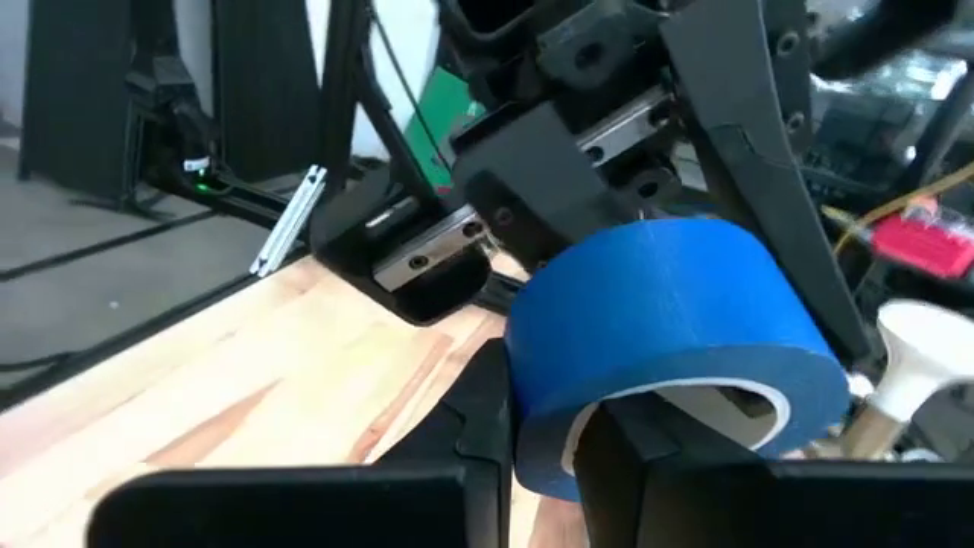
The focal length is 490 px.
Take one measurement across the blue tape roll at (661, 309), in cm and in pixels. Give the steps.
Actual span ~ 5.0 cm
Opposite edges: (513, 380), (809, 316)
Apparent span = sqrt((809 - 513)**2 + (380 - 316)**2) = 303 px
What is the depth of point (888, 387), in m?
0.461
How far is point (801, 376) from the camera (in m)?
0.078
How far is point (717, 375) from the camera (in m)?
0.075
